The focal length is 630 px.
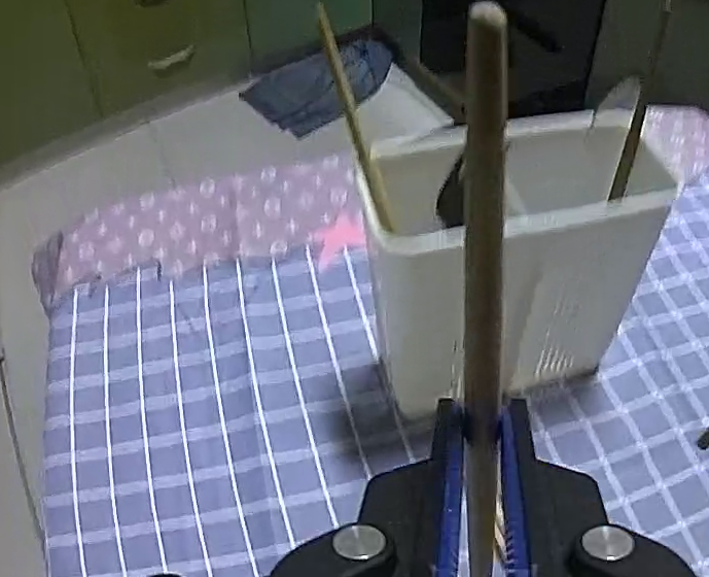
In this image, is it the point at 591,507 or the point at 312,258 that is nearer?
the point at 591,507

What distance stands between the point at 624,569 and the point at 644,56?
111.5 centimetres

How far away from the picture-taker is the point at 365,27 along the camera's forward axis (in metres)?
1.911

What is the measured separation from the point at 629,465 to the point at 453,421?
27.9 centimetres

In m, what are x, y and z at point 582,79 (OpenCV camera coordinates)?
(0.449, -0.422, 1.166)

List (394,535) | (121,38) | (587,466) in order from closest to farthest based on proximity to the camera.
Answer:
(394,535), (587,466), (121,38)

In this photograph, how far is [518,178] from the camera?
30.9 cm

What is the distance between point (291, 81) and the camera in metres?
1.862

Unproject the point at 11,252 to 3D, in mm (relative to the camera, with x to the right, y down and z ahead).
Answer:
(-931, -84, 1526)

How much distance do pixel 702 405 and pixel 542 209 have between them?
0.173m

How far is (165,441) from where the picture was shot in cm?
37.9

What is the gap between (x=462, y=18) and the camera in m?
1.451

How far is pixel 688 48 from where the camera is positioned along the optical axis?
876 mm

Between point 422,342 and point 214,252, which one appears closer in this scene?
point 422,342

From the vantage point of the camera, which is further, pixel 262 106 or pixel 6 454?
pixel 262 106

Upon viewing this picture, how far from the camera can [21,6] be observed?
131.7cm

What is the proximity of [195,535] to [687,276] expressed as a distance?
383 millimetres

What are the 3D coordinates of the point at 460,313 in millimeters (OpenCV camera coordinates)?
(49, 12, 293)

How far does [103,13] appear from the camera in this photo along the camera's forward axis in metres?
1.458

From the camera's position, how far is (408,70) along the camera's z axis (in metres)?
1.852

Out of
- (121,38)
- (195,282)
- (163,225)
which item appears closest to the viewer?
(195,282)

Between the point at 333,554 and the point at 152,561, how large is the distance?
303 mm

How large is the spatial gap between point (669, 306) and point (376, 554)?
398 mm
